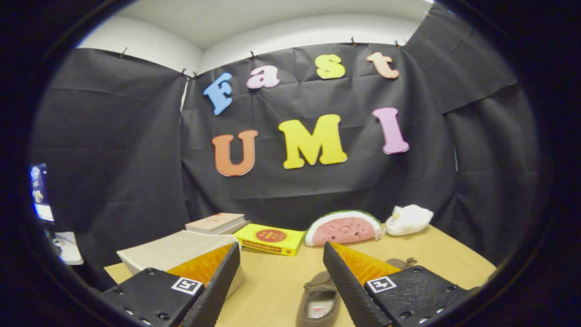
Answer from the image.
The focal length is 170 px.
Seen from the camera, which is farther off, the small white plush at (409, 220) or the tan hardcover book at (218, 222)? The tan hardcover book is more distant.
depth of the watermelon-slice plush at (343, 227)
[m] It's about 0.571 metres away.
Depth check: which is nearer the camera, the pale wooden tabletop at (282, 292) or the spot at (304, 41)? Looks like the pale wooden tabletop at (282, 292).
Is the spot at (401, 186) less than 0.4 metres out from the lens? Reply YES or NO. NO
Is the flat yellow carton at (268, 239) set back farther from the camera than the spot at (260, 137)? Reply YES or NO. NO
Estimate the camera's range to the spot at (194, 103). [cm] I'd estimate 113.3 centimetres.
